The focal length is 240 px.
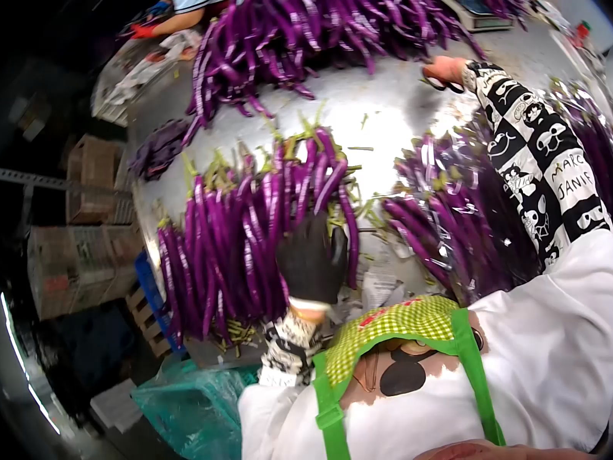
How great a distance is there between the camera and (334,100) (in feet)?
1.652

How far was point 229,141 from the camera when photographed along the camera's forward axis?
569 mm

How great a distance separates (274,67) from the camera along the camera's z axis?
426mm

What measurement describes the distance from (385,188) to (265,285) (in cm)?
32.6

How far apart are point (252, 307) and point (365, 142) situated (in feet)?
1.440

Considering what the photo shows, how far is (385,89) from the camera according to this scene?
0.475 m

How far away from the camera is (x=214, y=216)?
49.6 cm

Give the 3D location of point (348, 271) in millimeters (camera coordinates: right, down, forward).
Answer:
(88, 87, 481)

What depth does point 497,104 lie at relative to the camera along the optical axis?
0.204m

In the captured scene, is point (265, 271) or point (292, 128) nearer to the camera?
point (265, 271)

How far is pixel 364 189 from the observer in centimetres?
49.2

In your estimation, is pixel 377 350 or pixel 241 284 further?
pixel 241 284

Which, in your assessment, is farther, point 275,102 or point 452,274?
point 275,102

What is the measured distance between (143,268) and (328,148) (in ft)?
3.528

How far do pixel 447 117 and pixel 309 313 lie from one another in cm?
52.9

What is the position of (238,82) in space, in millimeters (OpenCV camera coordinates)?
(-164, -347, 458)

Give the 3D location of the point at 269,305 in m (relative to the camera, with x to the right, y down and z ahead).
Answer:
(-0.078, 0.156, 0.467)

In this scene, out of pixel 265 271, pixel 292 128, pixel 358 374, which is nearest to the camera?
pixel 358 374

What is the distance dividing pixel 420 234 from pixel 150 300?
4.467ft

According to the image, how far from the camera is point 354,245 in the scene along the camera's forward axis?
47.4 centimetres

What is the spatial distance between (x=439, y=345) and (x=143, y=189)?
33.92 inches

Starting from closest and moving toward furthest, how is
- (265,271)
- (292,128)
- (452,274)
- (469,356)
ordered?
(469,356) → (452,274) → (265,271) → (292,128)

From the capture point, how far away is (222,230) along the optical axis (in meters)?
0.493
